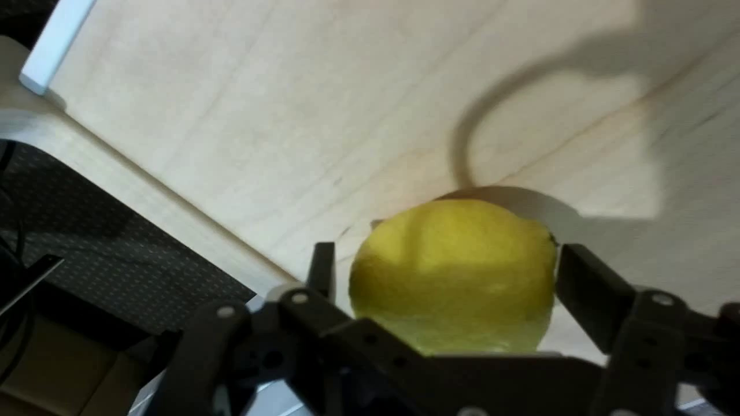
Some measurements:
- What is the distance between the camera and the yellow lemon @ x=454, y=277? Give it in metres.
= 0.134
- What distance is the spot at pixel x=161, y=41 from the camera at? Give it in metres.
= 0.139
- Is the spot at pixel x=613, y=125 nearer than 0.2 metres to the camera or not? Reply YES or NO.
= YES
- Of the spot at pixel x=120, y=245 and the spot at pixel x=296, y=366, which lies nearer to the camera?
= spot at pixel x=296, y=366
